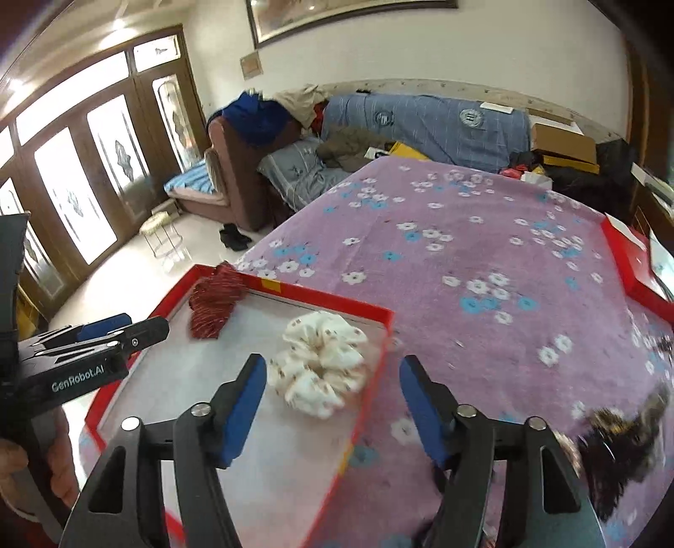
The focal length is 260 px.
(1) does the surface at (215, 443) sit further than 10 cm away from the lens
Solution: nope
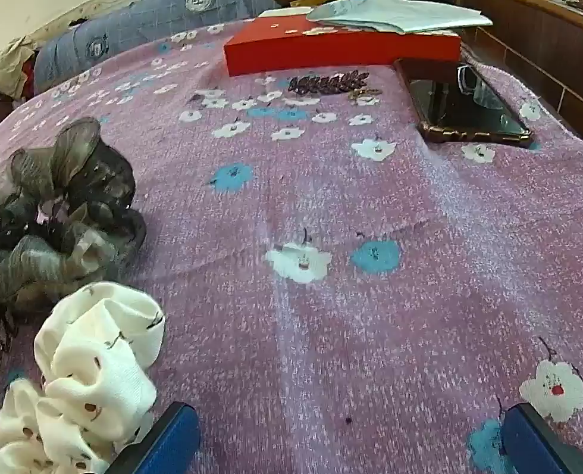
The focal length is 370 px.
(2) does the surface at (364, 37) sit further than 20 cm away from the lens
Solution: yep
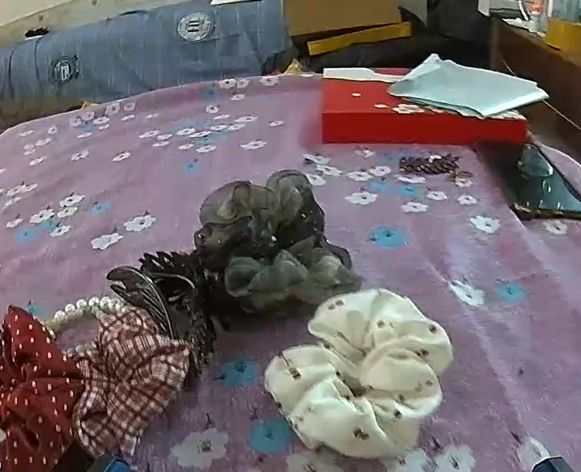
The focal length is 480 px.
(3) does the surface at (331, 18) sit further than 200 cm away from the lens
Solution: nope
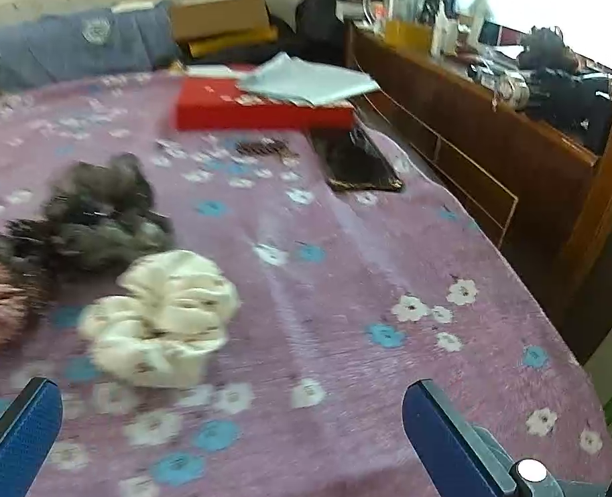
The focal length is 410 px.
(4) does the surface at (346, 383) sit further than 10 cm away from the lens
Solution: yep
